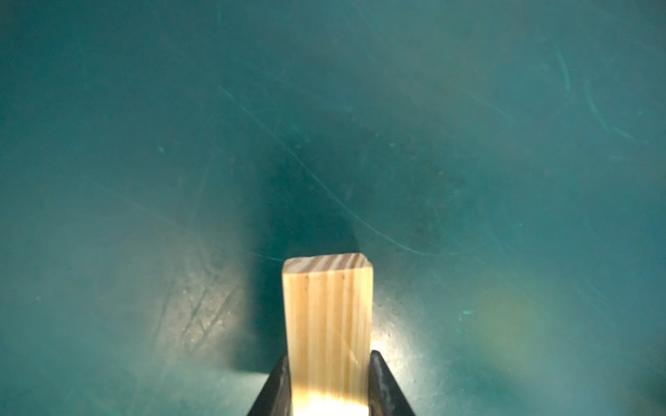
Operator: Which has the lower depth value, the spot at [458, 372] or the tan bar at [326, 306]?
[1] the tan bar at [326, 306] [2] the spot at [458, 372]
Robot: 1
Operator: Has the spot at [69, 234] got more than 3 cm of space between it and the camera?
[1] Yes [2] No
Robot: 1
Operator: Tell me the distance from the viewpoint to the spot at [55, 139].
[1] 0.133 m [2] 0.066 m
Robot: 2
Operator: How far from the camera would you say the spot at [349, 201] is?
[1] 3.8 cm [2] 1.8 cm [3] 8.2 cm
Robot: 3
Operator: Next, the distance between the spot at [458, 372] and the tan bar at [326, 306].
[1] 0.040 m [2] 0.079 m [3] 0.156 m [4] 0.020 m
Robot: 2
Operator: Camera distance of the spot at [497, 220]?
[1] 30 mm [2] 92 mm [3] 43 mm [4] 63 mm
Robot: 2
